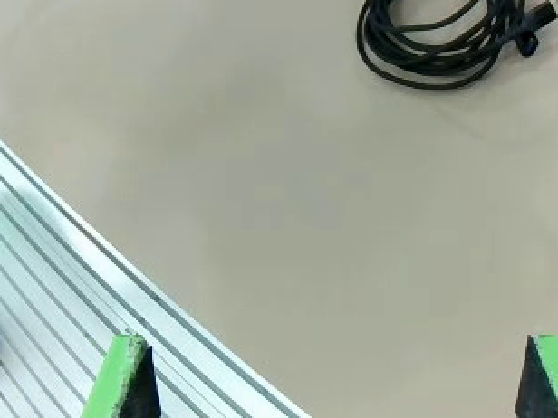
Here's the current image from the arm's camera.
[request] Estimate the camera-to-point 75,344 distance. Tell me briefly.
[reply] It's about 74.4 cm away.
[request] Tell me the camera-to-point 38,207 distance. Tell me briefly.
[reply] Roughly 84.2 cm from the viewpoint.
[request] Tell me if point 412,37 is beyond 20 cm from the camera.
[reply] Yes.
